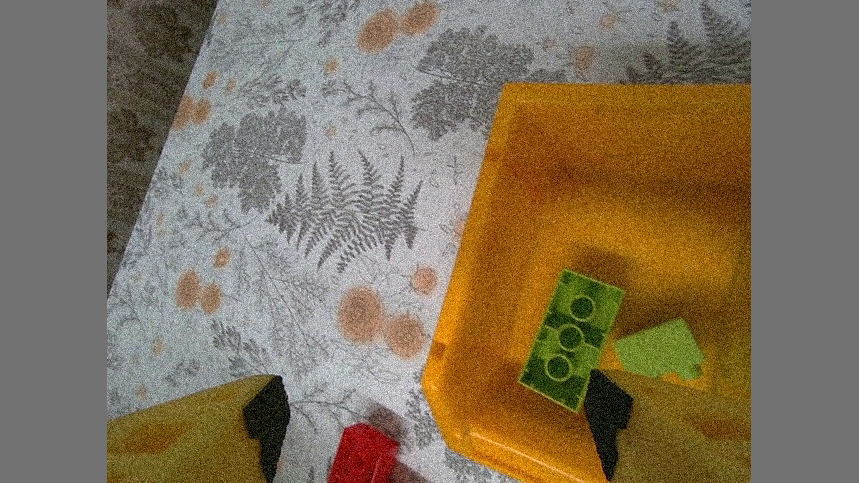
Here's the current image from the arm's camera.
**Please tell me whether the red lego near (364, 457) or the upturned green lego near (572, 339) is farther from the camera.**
It's the red lego.

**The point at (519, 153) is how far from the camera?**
0.185 m or so.

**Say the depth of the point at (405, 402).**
Close to 0.256 m.

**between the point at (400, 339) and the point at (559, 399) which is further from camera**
That's the point at (400, 339).

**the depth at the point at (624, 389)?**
The camera is 0.078 m from the point at (624, 389).

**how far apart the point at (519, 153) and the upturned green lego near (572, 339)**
Around 0.094 m.

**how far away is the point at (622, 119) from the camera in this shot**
I'd estimate 0.163 m.

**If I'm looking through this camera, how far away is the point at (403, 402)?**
0.257 m from the camera.

